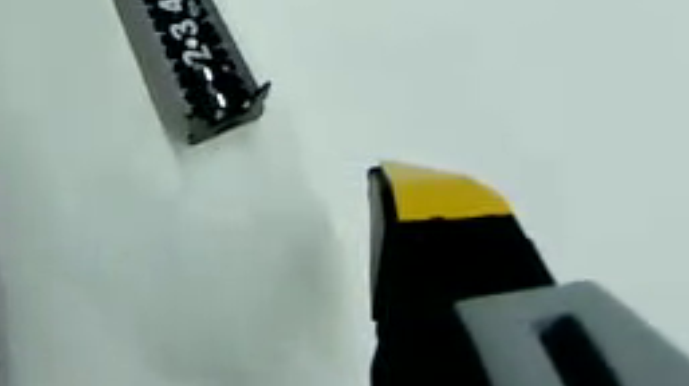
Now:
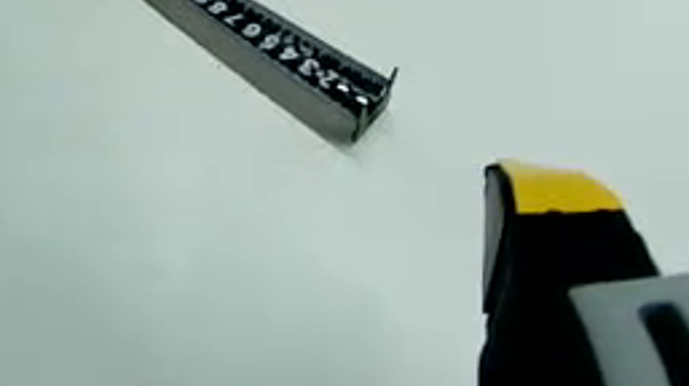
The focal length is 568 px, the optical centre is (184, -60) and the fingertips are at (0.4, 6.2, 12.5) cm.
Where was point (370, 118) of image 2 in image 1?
[222, 126]
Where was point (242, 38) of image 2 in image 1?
out of view
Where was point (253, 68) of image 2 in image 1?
[129, 6]
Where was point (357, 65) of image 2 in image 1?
[236, 54]
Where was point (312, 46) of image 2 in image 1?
[201, 6]
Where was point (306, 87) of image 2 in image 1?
[164, 57]
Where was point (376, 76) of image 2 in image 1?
[249, 79]
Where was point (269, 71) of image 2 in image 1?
[140, 18]
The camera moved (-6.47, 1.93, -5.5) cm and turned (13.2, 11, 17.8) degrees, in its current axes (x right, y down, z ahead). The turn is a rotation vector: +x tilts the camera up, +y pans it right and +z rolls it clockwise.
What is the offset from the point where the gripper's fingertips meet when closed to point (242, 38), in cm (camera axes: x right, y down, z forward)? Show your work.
Match in image 1: out of view, so can't triangulate
Depth ≈ 22.5 cm
Right of the camera = (x − centre x) × depth ÷ focal length = (242 − 184) × 22.5 ÷ 568 = 2.3 cm
Down from the camera = (y − centre y) × depth ÷ focal length = (38 − (-60)) × 22.5 ÷ 568 = 3.9 cm
From the fingertips = (right, down, depth) − fingertips = (2.3, 3.9, 22.5) − (0.4, 6.2, 12.5) = (1.9, -2.3, 10.0) cm
Is that point where the fingertips would close? no
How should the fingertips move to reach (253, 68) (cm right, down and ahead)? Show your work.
Match in image 1: (129, 6)
Lens distortion: small
Corrected for the turn = (129, 6) rotated by (-13.2, -11, -17.8) degrees = (57, 181)
Disparity in x = 57 − 253 = -196 px
Pixels from centre = 57 − 184 = -127 px
Depth = (focal length × move right − pixels from centre × move ahead) ÷ disparity = (568 × (-6.47) − (-127) × (-5.5)) ÷ (-196) = (-3674.96 − 698.5) ÷ (-196) = -4373.46 ÷ (-196) = 22.3 cm
Right of the camera = (x − centre x) × depth ÷ focal length = (253 − 184) × 22.3 ÷ 568 = 2.7 cm
Down from the camera = (y − centre y) × depth ÷ focal length = (68 − (-60)) × 22.3 ÷ 568 = 5.0 cm
From the fingertips = (right, down, depth) − fingertips = (2.7, 5.0, 22.3) − (0.4, 6.2, 12.5) = (2.3, -1.2, 9.8) cm
Is that point where the fingertips would close? no
